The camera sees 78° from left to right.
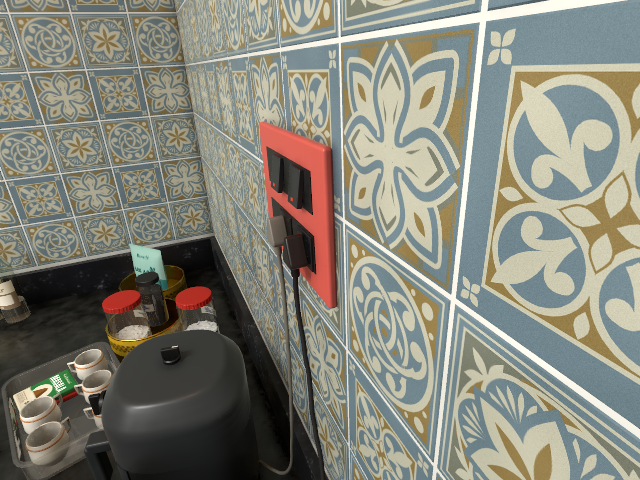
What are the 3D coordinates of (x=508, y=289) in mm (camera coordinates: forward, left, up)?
(196, -93, -25)

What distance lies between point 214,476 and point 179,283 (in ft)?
2.65

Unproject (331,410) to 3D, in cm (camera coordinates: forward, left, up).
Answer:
(52.7, -1.5, -22.8)

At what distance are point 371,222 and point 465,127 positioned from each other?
0.416 feet

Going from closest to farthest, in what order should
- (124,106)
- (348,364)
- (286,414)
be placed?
1. (348,364)
2. (286,414)
3. (124,106)

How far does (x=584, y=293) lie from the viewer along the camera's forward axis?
0.521 ft

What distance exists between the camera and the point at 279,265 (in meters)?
0.52

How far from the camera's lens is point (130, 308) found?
1.05m

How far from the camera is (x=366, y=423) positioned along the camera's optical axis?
1.363 feet

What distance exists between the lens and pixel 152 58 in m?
1.25

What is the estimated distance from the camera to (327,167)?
0.36 metres

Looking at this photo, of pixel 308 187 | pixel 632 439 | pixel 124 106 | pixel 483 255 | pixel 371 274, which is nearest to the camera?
pixel 632 439

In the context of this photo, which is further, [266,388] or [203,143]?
[203,143]

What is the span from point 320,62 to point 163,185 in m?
1.20

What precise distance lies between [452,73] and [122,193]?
1381 mm

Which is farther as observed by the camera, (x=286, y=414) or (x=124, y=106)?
(x=124, y=106)

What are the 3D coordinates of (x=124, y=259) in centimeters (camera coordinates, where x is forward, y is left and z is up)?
(142.3, 70.5, -7.0)

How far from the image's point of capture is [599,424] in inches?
6.47

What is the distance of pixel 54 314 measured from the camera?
1294 millimetres

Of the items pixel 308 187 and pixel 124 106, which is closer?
pixel 308 187

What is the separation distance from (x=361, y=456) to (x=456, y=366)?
0.27 m

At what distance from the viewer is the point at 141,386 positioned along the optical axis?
59.8cm

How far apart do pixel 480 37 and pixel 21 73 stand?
1.40m
